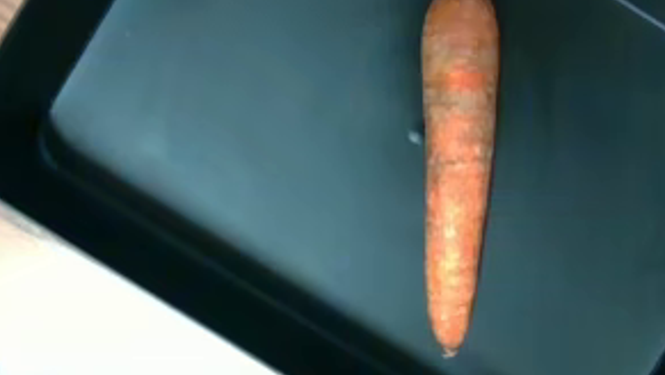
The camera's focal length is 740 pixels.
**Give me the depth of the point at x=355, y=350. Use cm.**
28.4

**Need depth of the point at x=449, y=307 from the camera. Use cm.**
26.6

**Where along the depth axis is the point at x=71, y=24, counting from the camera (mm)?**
265

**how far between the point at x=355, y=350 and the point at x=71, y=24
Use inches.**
6.2

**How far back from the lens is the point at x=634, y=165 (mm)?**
276

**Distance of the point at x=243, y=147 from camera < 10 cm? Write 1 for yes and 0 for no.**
0

